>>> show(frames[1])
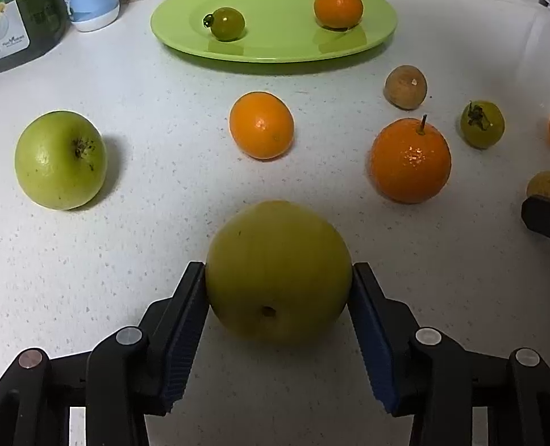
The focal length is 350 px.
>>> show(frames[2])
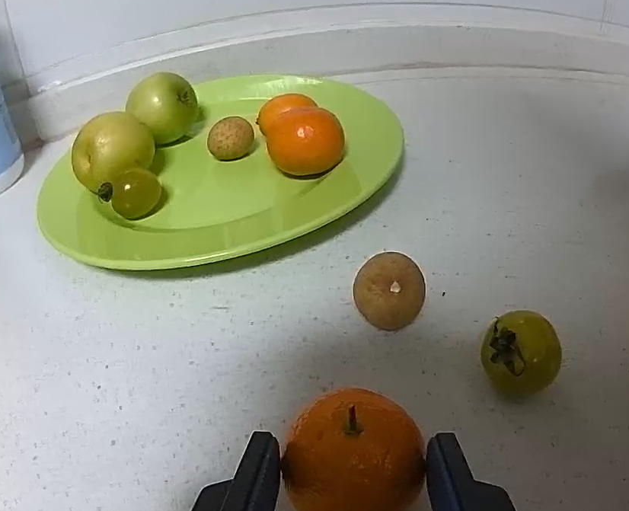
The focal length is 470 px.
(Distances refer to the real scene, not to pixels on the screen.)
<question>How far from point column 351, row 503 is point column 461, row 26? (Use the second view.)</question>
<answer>about 42.5 centimeters</answer>
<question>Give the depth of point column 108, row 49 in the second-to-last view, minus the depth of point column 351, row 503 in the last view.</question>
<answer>16.5 centimeters</answer>
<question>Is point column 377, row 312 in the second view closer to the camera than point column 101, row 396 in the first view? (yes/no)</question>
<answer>no</answer>
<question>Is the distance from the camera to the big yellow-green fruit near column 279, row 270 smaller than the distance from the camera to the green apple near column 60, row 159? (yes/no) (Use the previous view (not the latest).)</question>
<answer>yes</answer>
